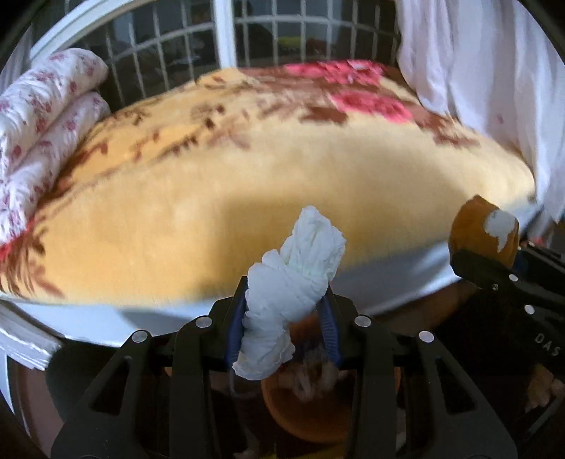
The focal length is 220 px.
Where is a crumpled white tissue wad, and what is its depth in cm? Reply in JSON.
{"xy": [293, 279], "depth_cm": 9.4}
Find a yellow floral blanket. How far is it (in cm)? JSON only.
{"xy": [246, 184], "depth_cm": 19.2}
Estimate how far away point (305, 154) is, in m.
0.225
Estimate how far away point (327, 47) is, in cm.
63.6
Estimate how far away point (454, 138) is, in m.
0.296
